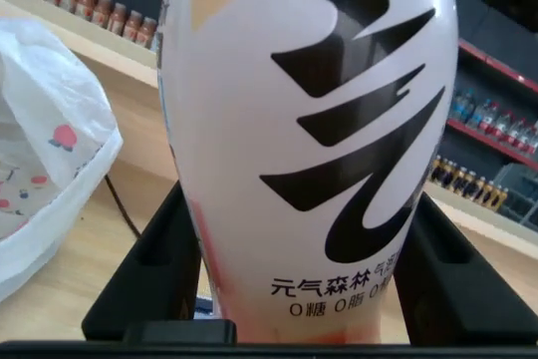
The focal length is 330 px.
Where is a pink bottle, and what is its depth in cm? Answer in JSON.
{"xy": [310, 150], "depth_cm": 5.8}
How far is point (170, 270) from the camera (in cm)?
7.8
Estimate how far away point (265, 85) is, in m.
0.053
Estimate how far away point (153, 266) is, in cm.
7.9
